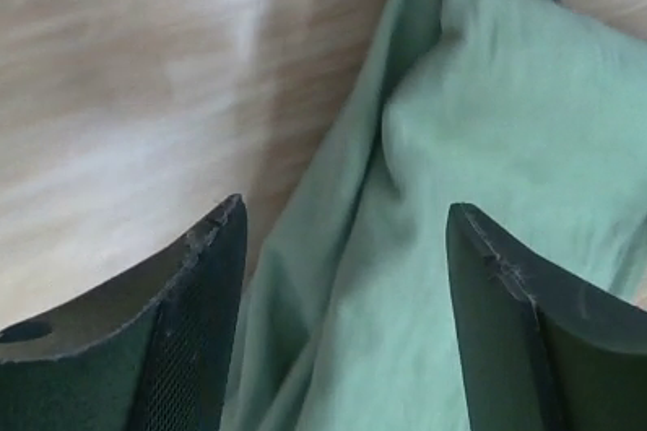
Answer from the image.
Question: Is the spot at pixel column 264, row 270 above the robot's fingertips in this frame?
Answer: No.

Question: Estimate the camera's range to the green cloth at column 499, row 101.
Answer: I'd say 187 mm.

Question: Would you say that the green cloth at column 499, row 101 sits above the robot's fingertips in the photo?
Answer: Yes.

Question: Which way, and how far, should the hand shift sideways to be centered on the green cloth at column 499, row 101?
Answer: It comes to 43 mm right.

